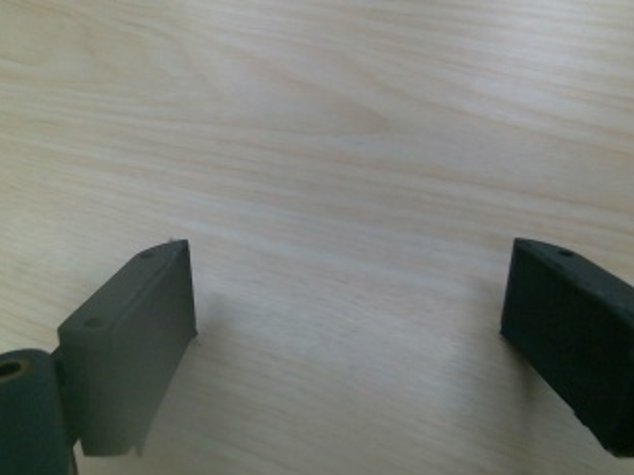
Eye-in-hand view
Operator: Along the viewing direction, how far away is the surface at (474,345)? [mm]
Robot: 123 millimeters from the camera.
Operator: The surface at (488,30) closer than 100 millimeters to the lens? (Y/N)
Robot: N
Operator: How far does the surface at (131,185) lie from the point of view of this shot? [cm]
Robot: About 15.2 centimeters from the camera.
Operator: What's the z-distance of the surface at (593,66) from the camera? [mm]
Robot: Depth: 165 millimeters.
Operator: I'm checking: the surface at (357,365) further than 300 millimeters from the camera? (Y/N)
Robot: N
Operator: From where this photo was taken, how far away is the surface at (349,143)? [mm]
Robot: It's 155 millimeters away.
